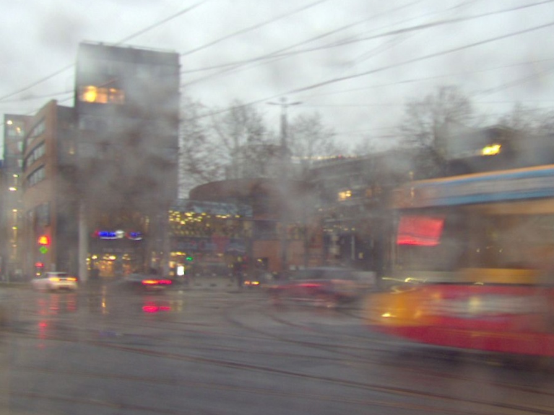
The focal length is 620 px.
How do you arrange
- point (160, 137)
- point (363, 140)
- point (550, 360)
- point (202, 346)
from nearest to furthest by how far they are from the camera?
point (550, 360) < point (202, 346) < point (160, 137) < point (363, 140)

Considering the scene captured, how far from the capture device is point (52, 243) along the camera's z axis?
78.8 meters

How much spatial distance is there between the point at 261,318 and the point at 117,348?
8416 millimetres

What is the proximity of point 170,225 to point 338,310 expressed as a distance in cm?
3746

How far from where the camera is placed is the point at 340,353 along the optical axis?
429 inches

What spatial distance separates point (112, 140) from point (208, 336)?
47.5m

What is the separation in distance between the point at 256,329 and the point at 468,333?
686 cm

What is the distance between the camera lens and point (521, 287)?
359 inches

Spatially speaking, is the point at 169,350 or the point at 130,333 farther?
the point at 130,333

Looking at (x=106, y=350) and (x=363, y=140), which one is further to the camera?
(x=363, y=140)

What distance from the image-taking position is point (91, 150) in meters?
56.1

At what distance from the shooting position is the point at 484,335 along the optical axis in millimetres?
9513

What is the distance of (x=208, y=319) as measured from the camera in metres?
18.5

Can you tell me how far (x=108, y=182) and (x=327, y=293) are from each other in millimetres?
37274

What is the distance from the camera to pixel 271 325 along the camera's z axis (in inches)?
658

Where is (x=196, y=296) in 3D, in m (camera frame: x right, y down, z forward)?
(-5.17, 5.51, 38.90)

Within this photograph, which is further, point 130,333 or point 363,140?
point 363,140

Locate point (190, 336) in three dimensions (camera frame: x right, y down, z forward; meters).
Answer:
(-1.94, 2.80, 13.59)

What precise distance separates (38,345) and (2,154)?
15397 mm

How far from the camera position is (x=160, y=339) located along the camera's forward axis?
1314 cm

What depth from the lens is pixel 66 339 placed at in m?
12.9

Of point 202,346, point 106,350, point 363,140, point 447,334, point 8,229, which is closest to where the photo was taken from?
point 447,334

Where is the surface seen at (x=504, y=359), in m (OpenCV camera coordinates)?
(3.52, 2.29, 9.55)
